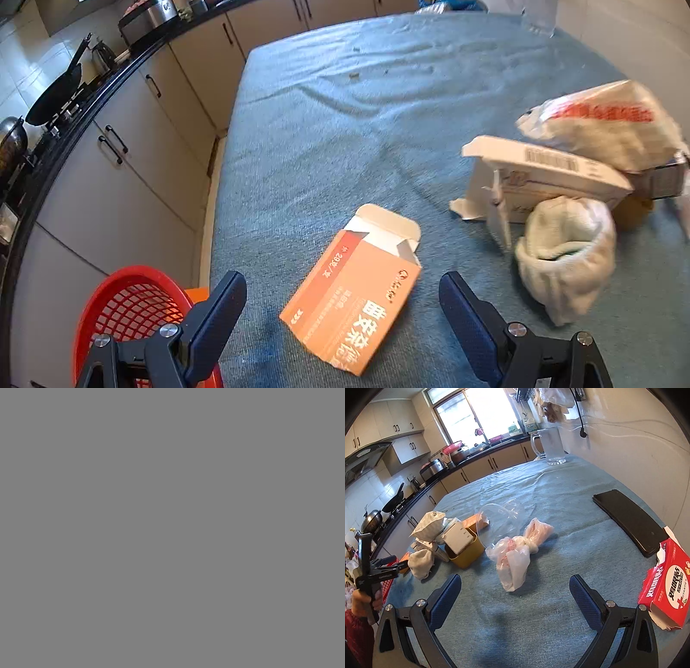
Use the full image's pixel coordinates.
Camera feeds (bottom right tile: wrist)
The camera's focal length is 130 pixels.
How far away does the knotted plastic bag @ (517, 551) sit from the point where this was shot? [centimeters] Digits only. Answer: 14.2
Can you tell if the surface at (505, 625) is more than 20 centimeters away from the camera? Answer: no
How far off is the yellow tub @ (467, 551) from whoever took this picture? [centimeters] Digits only. Answer: 20.7
Quick one: depth of the surface at (472, 561)? [centimeters] Digits only. Answer: 22.0
Work out which of the surface at (471, 533) and the surface at (516, 439) is closer to the camera. Answer: surface at (471, 533)
